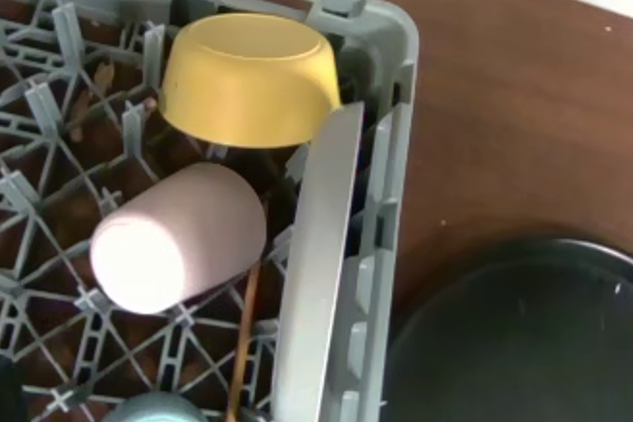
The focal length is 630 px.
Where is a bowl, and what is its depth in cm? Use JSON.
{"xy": [249, 79], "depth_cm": 36.4}
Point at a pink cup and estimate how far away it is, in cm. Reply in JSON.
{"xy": [178, 237], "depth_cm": 33.1}
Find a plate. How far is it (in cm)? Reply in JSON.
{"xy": [321, 274], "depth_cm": 27.2}
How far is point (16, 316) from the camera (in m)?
0.385
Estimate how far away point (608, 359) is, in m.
0.503
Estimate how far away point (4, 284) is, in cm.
37.9
